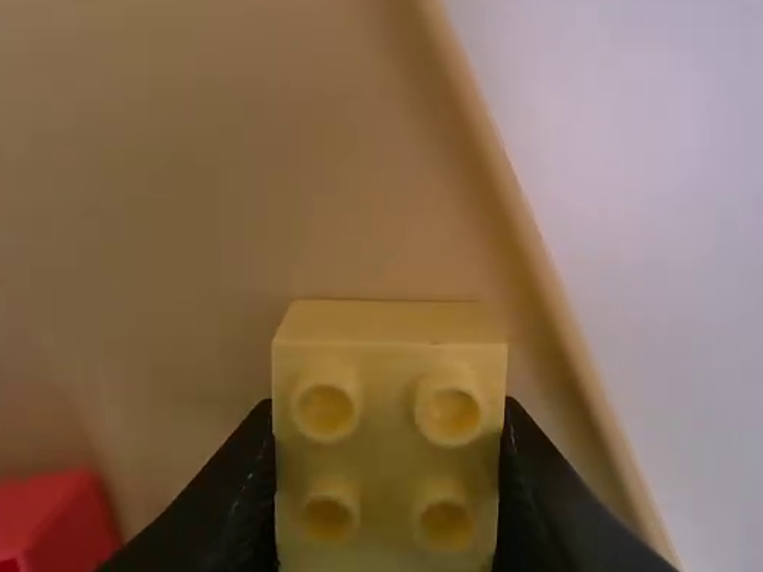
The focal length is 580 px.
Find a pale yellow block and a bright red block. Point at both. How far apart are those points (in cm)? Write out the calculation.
Pale yellow block: at (388, 387), depth ~ 7.7 cm
Bright red block: at (43, 523), depth ~ 8.6 cm
Offset in the image plane ~ 5.7 cm
Depth offset = 8.6 - 7.7 = 0.9 cm
Total distance = sqrt(offset in the image plane**2 + depth offset**2) = sqrt(5.7**2 + 0.9**2) = 5.8 cm
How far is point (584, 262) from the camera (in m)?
0.095
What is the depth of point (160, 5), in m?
0.088
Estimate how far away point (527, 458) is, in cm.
7.1
